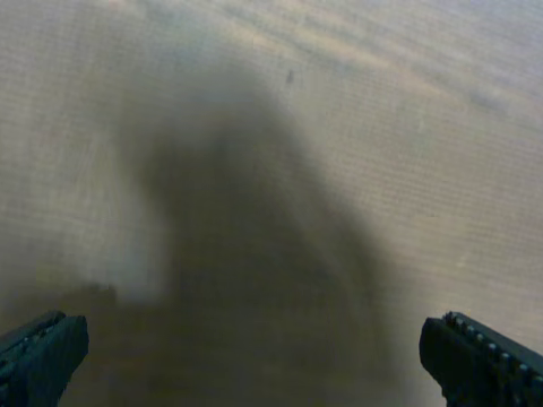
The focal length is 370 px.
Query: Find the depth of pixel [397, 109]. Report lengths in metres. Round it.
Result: 0.18 m
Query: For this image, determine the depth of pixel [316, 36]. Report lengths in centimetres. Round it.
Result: 18 cm
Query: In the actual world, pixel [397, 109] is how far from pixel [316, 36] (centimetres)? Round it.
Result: 5 cm
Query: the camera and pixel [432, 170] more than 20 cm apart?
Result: nope
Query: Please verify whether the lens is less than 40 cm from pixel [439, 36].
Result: yep
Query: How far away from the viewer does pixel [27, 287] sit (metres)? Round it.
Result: 0.11 m
